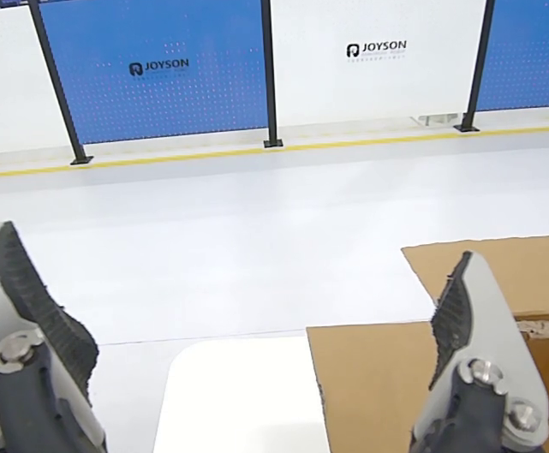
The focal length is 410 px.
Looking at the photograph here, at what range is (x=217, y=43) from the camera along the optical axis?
266.0 centimetres

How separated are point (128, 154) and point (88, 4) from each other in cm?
99.3

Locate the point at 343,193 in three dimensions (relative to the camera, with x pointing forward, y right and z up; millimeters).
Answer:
(2333, 382, 185)

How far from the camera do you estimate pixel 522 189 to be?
233.8 cm

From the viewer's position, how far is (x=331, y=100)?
2.917 m

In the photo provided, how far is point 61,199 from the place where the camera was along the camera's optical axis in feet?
7.768

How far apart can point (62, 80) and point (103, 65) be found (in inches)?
12.03

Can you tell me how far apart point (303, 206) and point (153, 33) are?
1.517 m

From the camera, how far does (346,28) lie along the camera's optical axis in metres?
2.685

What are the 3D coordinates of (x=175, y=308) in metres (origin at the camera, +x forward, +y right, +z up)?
(1.551, -0.382, -0.317)

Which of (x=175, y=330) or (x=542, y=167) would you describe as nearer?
(x=175, y=330)

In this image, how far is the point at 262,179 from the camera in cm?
251.7

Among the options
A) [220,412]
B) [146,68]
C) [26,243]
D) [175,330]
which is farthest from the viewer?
[146,68]

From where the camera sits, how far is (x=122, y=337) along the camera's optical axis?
1428 mm

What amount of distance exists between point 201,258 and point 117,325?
0.489 m

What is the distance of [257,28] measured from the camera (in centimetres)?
263.4

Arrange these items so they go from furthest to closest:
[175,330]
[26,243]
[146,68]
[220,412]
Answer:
1. [146,68]
2. [26,243]
3. [175,330]
4. [220,412]

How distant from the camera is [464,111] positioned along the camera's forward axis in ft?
10.024

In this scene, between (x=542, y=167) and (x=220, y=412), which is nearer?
(x=220, y=412)

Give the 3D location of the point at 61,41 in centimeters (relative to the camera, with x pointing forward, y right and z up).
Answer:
(254.8, -137.6, 119.8)

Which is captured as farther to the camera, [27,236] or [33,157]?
[33,157]

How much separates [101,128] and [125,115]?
201mm

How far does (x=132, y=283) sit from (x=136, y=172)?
1189mm
